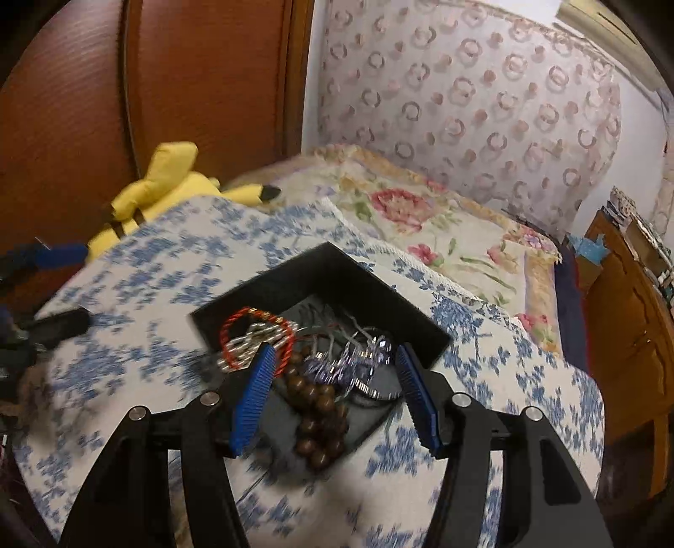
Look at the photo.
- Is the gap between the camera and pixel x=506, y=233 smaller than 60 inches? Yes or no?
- yes
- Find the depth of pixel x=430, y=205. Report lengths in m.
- 1.003 metres
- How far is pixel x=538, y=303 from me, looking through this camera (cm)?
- 67.1 centimetres
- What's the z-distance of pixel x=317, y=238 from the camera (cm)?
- 30.8 centimetres
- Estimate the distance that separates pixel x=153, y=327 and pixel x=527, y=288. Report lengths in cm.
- 98.1 centimetres
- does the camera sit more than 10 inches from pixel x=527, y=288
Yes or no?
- yes
